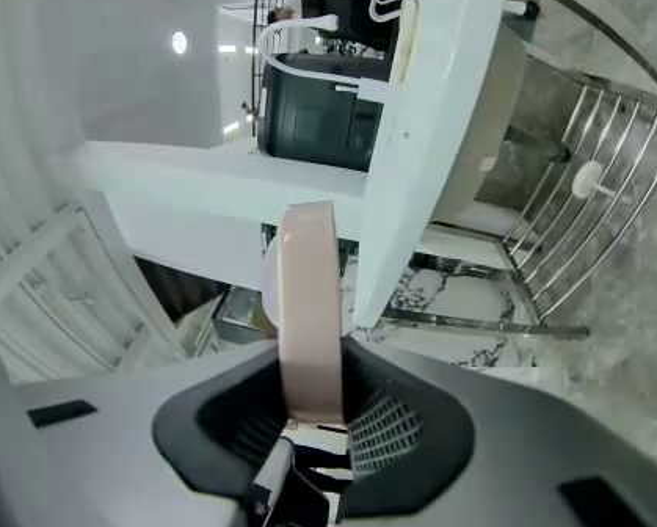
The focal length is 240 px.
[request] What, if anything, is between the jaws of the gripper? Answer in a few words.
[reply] A smooth, pale pink, band-like object
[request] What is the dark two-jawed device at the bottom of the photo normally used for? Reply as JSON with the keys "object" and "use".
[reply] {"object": "gripper", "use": "grasping and holding things"}
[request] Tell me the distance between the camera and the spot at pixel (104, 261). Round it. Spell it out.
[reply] Five feet
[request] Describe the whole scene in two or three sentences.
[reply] A wide-angle view looks past a gripper at the bottom towards white furniture panels in an indoor space. Behind them are a black boxy item near the top, a surface with a black-and-white marbled pattern, and a framework of metal bars on the right. The floor on the right is grey, and pale ribbed material hangs on the left.
